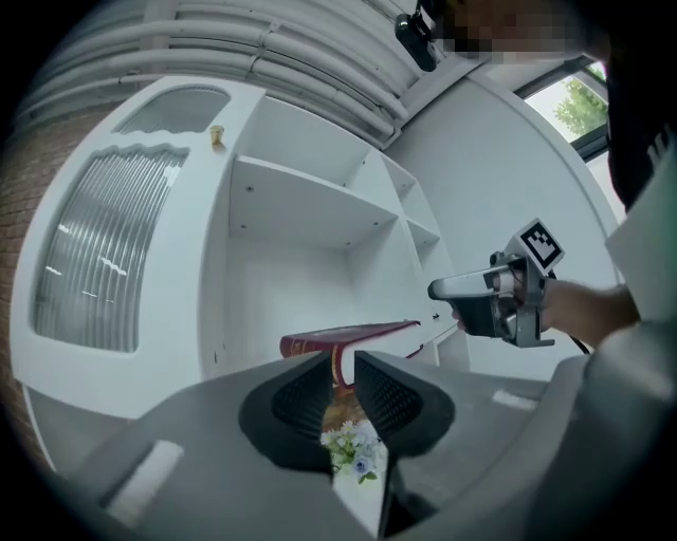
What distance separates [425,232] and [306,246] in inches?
16.04

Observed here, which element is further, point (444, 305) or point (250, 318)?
point (444, 305)

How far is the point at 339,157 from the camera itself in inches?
20.17

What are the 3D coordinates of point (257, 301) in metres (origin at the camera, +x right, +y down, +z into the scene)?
(-0.201, 0.076, 0.359)

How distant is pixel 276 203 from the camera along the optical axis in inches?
11.53

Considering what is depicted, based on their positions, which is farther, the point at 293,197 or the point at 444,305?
the point at 444,305

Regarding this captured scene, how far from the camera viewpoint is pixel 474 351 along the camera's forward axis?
587 mm

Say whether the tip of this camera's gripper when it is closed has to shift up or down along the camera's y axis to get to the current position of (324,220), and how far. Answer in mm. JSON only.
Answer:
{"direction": "up", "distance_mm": 176}

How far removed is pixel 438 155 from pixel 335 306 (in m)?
1.127

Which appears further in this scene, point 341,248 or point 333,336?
point 341,248

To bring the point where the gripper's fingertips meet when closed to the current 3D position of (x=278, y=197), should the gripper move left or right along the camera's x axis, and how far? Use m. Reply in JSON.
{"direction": "left", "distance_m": 0.125}

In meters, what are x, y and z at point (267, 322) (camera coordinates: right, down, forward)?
(-0.177, 0.127, 0.356)

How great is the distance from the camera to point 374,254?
0.470m

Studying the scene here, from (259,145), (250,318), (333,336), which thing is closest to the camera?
(333,336)

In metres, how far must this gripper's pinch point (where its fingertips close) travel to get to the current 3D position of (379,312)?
0.359

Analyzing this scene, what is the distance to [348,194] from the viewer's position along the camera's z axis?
304mm

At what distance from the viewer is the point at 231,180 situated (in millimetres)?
209

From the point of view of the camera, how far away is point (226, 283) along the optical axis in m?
0.328

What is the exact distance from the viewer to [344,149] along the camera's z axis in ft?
1.579

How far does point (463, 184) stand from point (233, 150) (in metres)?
1.047

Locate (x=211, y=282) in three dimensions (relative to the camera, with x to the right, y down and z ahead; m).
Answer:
(-0.150, 0.014, 0.156)

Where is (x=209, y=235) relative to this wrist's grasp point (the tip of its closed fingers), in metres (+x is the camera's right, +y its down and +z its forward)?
(-0.139, -0.089, 0.023)

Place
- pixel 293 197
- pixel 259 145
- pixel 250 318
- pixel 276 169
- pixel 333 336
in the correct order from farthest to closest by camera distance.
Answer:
pixel 259 145, pixel 250 318, pixel 293 197, pixel 276 169, pixel 333 336

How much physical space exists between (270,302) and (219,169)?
308 millimetres

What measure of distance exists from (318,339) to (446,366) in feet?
2.031

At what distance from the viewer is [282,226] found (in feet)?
1.220

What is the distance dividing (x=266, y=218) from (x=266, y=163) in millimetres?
138
